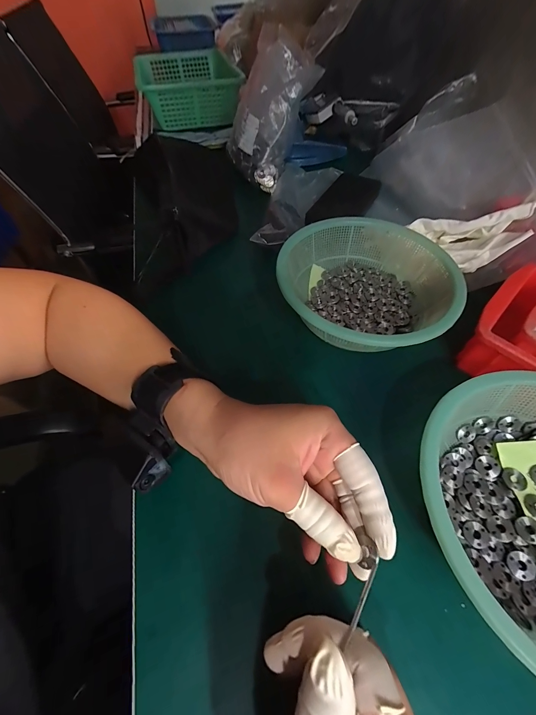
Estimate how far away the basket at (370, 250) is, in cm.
31.6
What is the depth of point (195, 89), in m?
0.673
